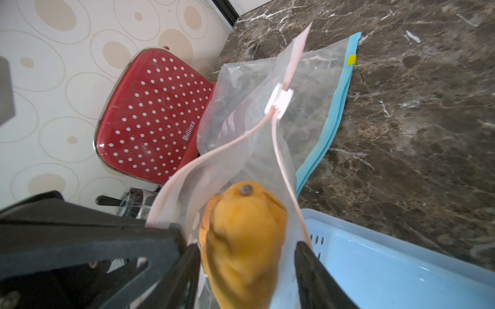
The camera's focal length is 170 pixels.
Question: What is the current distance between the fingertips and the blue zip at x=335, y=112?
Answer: 21.0 cm

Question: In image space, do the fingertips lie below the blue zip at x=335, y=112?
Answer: yes

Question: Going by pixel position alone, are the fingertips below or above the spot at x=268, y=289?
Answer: above

